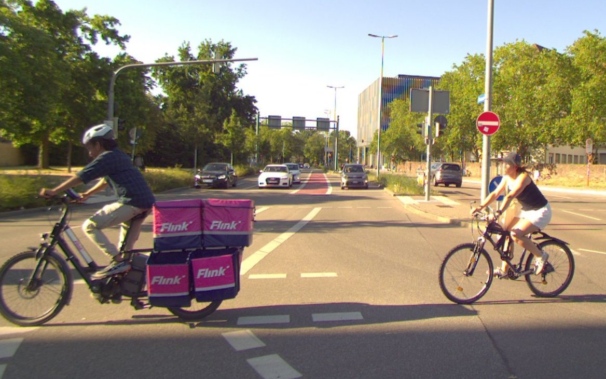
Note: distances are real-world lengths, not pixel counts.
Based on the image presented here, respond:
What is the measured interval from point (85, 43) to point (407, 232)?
36419 millimetres

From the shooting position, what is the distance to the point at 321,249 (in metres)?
8.88

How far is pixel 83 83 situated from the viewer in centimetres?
3511

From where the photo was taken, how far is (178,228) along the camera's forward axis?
5032 millimetres

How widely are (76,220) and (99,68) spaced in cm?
3421

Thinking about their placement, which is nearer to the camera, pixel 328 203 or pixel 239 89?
pixel 328 203

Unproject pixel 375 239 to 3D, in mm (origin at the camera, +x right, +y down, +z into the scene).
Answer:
(1433, 945, 9992)

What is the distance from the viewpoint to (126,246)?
5097 mm

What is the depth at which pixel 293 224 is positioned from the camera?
12.6 metres

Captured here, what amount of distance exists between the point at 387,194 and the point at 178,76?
57.1 meters

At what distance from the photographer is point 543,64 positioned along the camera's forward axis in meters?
60.1

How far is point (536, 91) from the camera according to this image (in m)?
57.0

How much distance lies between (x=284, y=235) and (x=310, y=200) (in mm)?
9643

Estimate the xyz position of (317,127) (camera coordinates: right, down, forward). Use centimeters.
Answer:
(207, -805, 7009)

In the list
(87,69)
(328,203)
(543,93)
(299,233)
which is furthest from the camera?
(543,93)

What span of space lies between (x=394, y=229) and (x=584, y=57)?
5311 centimetres

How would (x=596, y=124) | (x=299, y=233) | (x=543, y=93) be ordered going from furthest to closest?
(x=543, y=93) > (x=596, y=124) > (x=299, y=233)

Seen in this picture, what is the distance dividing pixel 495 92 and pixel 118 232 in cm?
6479

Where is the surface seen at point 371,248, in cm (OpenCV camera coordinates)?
(122, 99, 897)

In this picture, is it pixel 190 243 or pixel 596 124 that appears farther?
pixel 596 124

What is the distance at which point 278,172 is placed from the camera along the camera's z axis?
30432 mm

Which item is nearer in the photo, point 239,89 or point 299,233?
point 299,233

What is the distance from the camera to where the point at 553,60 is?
181ft
